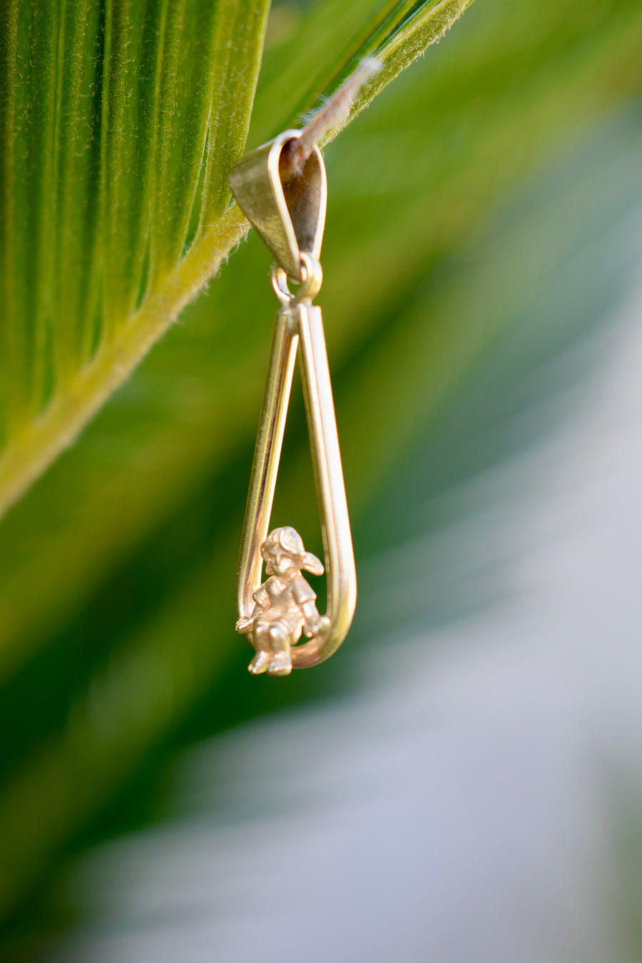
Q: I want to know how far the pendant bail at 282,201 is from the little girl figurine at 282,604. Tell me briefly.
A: Straight line: 1.0 in.
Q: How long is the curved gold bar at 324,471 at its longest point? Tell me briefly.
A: Best guess, 0.9 in.
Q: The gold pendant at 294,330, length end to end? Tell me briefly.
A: 1.4 in end to end.
